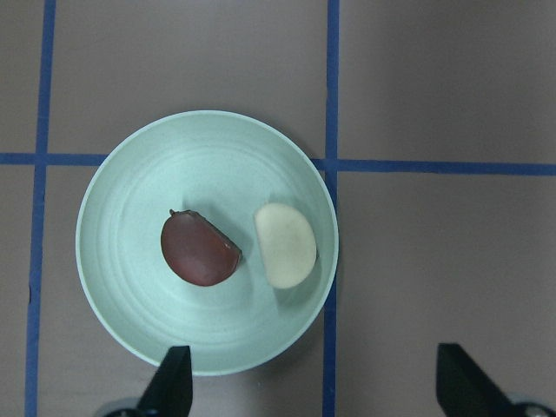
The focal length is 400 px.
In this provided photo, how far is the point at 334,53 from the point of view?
336 millimetres

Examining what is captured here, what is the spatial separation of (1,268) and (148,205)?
0.432 ft

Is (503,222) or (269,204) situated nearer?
(269,204)

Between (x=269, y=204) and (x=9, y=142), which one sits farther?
(x=9, y=142)

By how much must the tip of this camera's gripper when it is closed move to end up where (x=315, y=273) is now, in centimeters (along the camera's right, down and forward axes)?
(1.5, -0.7, 15.5)

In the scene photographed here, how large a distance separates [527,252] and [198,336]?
27.7cm

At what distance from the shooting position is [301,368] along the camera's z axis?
325mm

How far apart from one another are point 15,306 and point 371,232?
0.30 metres

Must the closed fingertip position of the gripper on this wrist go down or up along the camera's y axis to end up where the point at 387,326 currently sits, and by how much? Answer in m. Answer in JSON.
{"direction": "down", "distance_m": 0.038}

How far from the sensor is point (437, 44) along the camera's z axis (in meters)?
0.34

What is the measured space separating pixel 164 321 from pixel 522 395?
295mm

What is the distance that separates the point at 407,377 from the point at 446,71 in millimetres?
254

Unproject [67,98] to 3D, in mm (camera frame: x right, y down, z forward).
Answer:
(-179, -91, 335)

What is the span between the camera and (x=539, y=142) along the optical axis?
333 mm

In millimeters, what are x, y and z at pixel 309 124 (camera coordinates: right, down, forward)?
(23, -69, 333)

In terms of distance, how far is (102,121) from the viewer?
334 millimetres

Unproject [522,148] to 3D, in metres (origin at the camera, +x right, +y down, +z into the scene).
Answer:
(0.200, -0.049, 0.333)

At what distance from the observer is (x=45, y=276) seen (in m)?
0.33

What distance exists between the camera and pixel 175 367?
0.422 feet

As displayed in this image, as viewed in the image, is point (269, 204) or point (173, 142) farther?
point (173, 142)

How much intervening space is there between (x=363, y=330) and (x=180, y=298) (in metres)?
0.15

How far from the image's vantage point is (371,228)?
0.33 meters

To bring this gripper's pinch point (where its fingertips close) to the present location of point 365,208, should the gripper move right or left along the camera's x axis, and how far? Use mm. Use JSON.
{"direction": "right", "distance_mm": 57}

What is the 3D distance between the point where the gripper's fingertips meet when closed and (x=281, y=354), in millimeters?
176

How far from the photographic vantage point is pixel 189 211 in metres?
0.30
